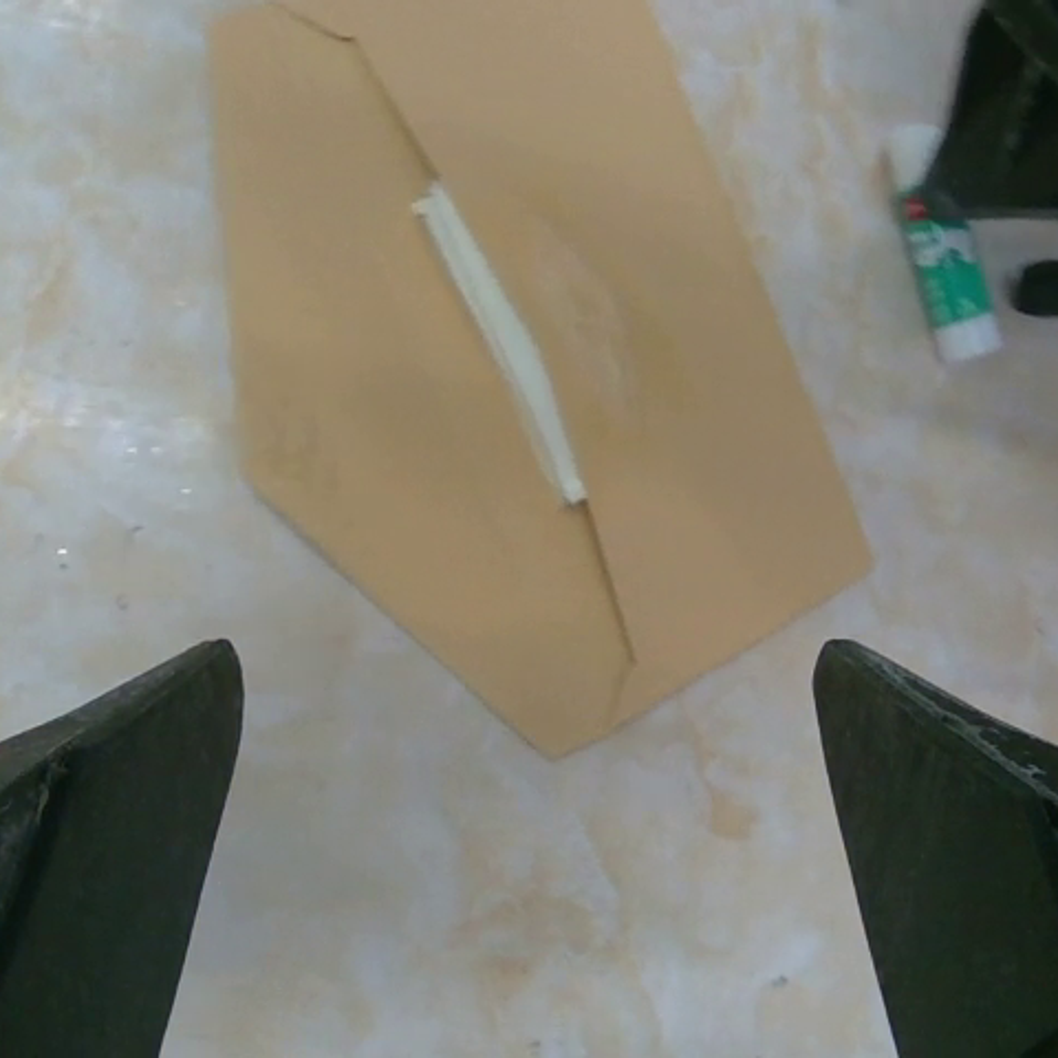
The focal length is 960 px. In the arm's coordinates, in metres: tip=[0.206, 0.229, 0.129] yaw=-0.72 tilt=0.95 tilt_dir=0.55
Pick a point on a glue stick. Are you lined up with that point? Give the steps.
Glue stick: at (940, 241)
Spot straight below the gripper: (368, 619)
Error right in the picture ≈ 0.187 m
Error up in the picture ≈ 0.123 m
Picture right, in the arm's axes = (cos(yaw), sin(yaw)) = (cos(-0.72), sin(-0.72)) = (0.752, -0.659)
Picture up, in the arm's axes = (-sin(yaw), cos(yaw)) = (0.659, 0.752)
Move = error right * picture right + error up * picture up = 0.187 * (0.752, -0.659) + 0.123 * (0.659, 0.752) = (0.222, -0.031) m
New position = tip + move = (0.206, 0.229) + (0.222, -0.031) = (0.428, 0.198) m
Distance to move = sqrt(0.222^2 + (-0.031)^2) = 0.224 m
Lined up (within 0.02 m)? 0.224 >= 0.02, so no
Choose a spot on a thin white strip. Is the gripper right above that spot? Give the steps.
Thin white strip: at (510, 340)
Spot straight below the gripper: (368, 619)
Error right in the picture ≈ 0.040 m
Error up in the picture ≈ 0.079 m
Picture right, in the arm's axes = (cos(yaw), sin(yaw)) = (cos(-0.72), sin(-0.72)) = (0.752, -0.659)
Picture up, in the arm's axes = (-sin(yaw), cos(yaw)) = (0.659, 0.752)
Move = error right * picture right + error up * picture up = 0.040 * (0.752, -0.659) + 0.079 * (0.659, 0.752) = (0.082, 0.033) m
New position = tip + move = (0.206, 0.229) + (0.082, 0.033) = (0.288, 0.262) m
Distance to move = sqrt(0.082^2 + 0.033^2) = 0.088 m
Lined up (within 0.02 m)? 0.088 >= 0.02, so no
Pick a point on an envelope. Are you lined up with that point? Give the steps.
Envelope: at (503, 100)
Spot straight below the gripper: (368, 619)
Error right in the picture ≈ 0.037 m
Error up in the picture ≈ 0.148 m
Picture right, in the arm's axes = (cos(yaw), sin(yaw)) = (cos(-0.72), sin(-0.72)) = (0.752, -0.659)
Picture up, in the arm's axes = (-sin(yaw), cos(yaw)) = (0.659, 0.752)
Move = error right * picture right + error up * picture up = 0.037 * (0.752, -0.659) + 0.148 * (0.659, 0.752) = (0.125, 0.087) m
New position = tip + move = (0.206, 0.229) + (0.125, 0.087) = (0.331, 0.316) m
Distance to move = sqrt(0.125^2 + 0.087^2) = 0.152 m
Lined up (within 0.02 m)? 0.152 >= 0.02, so no
